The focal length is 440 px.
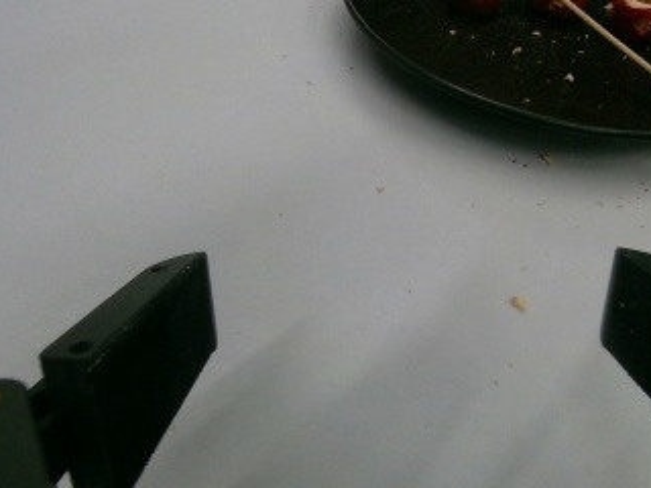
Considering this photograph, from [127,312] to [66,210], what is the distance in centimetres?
10.4

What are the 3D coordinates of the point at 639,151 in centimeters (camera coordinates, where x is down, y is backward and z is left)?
(-3.9, -17.6, -13.4)

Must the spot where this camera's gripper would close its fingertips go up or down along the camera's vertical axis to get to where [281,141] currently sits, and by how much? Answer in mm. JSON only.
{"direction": "up", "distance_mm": 48}

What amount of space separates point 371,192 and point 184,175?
0.068 metres

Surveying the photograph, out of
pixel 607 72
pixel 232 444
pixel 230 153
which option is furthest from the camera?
pixel 607 72

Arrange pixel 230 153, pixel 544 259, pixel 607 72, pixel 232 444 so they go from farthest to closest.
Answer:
pixel 607 72 > pixel 230 153 > pixel 544 259 > pixel 232 444

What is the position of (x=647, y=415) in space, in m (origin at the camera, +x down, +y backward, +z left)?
(0.047, -0.113, -0.088)

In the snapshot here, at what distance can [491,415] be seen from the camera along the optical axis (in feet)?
0.372

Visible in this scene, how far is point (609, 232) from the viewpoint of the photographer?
150mm

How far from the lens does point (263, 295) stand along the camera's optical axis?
0.135 meters

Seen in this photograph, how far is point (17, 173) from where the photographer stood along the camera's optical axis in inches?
6.46

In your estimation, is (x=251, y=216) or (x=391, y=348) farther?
(x=251, y=216)

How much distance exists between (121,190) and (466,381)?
0.428ft

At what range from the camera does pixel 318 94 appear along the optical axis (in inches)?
7.65

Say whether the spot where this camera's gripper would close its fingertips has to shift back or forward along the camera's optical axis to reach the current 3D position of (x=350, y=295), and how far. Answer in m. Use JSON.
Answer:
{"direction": "forward", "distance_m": 0.023}

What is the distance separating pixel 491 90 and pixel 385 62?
0.206ft

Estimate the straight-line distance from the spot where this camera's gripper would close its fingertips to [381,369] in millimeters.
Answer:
29

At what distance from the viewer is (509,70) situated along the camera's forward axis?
19.0 centimetres

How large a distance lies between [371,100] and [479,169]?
0.058 metres

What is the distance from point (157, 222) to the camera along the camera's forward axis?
0.152 meters

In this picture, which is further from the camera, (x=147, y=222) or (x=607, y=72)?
(x=607, y=72)

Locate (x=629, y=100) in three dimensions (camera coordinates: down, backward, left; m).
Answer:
(-0.061, -0.175, -0.129)

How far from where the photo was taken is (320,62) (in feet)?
0.686

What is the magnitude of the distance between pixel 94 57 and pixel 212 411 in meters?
0.173

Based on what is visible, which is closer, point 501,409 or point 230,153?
point 501,409

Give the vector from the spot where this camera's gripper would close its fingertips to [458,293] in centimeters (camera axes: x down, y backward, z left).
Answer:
(0.8, -2.3, -2.3)

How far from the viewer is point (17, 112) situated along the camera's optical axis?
0.183 m
